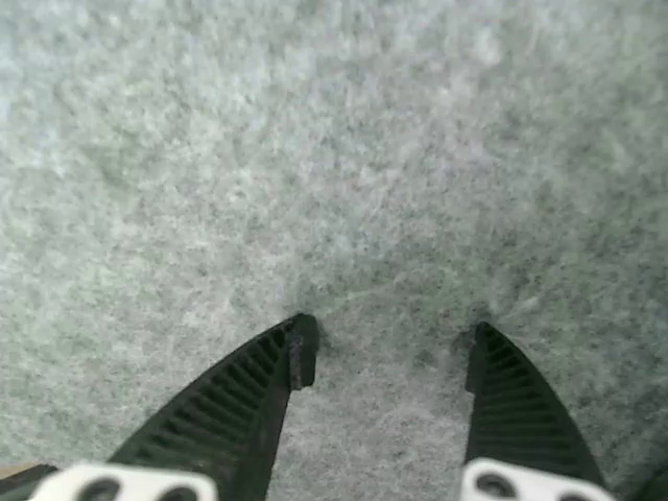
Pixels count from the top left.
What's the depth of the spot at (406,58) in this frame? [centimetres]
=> About 10.8 centimetres.
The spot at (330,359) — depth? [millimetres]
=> Somewhere near 148 millimetres.
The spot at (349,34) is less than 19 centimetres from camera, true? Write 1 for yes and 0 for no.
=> 1
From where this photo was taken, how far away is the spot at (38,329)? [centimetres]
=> 14.9 centimetres.
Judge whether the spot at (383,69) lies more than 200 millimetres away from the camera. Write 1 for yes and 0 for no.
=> 0
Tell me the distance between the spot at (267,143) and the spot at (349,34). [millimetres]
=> Roughly 32 millimetres in a straight line.
